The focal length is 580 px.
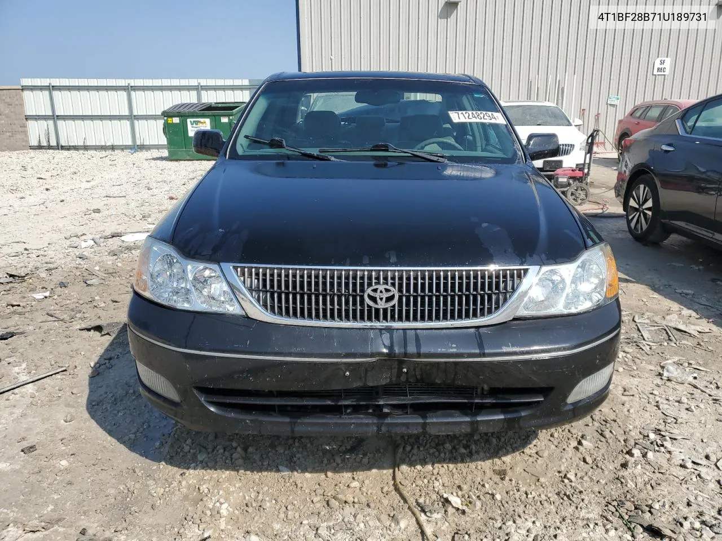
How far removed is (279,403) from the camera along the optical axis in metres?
2.07

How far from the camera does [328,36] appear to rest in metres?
17.5

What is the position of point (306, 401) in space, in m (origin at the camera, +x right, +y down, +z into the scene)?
(-0.20, 0.47, 2.07)

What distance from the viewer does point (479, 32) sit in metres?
17.9

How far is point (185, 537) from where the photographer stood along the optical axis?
204 cm

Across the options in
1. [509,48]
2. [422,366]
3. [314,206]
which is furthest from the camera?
[509,48]

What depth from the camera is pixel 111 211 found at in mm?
8188

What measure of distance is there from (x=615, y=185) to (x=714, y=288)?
201 cm

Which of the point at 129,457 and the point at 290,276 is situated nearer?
the point at 290,276

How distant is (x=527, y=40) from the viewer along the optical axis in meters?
18.0

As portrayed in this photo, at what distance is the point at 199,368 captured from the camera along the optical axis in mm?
2039

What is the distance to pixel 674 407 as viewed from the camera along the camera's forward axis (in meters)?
2.92

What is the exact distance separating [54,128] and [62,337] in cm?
1910

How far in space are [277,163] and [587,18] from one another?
1826 centimetres

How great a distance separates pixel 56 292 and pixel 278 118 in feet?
8.18

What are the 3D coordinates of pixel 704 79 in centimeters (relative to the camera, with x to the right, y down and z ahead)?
(1098, -610, 1844)

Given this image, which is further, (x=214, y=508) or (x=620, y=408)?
(x=620, y=408)

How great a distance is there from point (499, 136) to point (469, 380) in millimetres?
1871

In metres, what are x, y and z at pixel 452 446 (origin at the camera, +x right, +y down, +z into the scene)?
(0.41, 0.79, 2.57)

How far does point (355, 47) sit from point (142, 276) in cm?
1677

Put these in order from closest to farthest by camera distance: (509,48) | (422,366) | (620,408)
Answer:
(422,366)
(620,408)
(509,48)

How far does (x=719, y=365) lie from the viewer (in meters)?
3.39

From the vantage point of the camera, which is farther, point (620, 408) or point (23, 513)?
point (620, 408)
